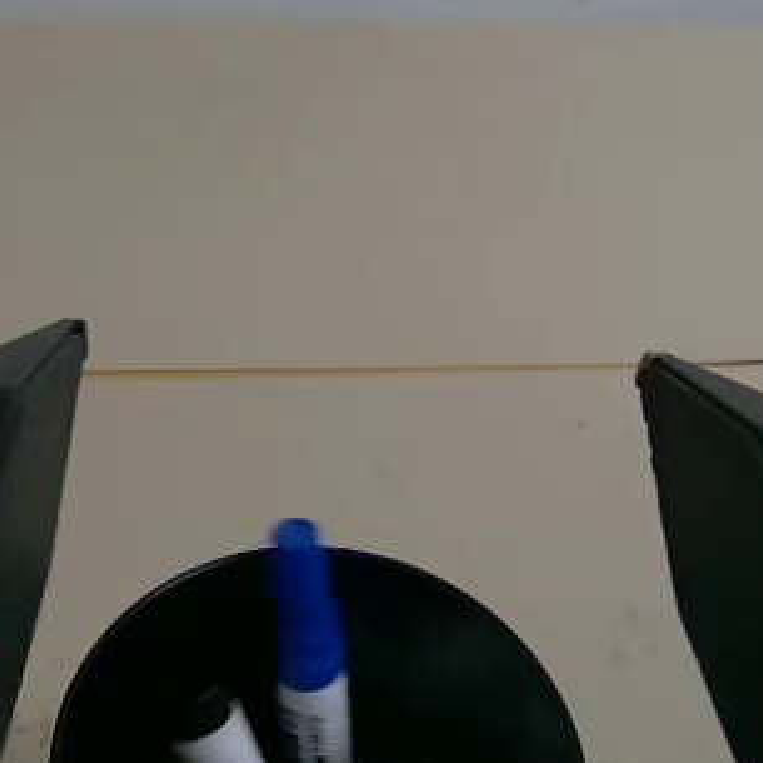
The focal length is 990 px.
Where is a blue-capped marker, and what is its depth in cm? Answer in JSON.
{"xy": [313, 686], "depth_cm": 18.2}
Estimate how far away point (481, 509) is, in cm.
34.8
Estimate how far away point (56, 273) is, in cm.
47.5
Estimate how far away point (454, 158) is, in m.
0.57
